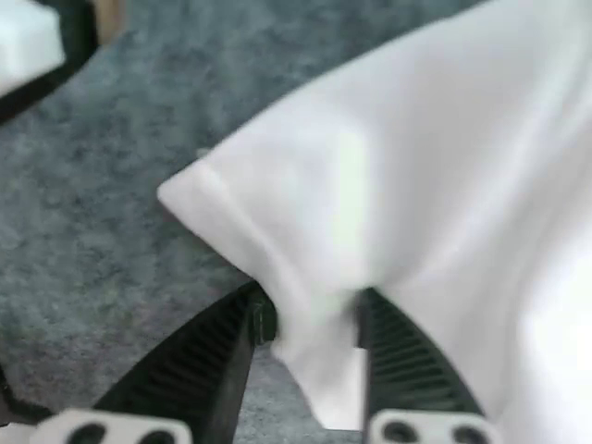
> For my depth test, please say which of the surface at (37,181) and the surface at (56,326) is the farther object.
surface at (56,326)
> What's the camera's distance to the surface at (80,312) (cm)? Number only.
13.3
> Of the two, the surface at (11,420) and the surface at (212,277), which is closest to the camera?
surface at (212,277)
> What depth would a depth sensor at the camera report for the surface at (3,351) (cm)? Number only.
14.7
